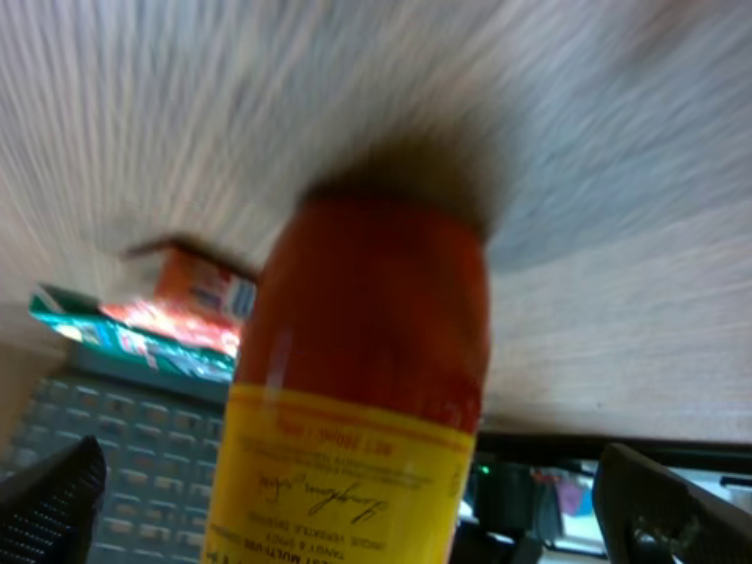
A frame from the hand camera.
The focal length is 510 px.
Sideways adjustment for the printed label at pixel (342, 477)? 0.1 centimetres to the left.
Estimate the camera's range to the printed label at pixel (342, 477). 9.7 centimetres.
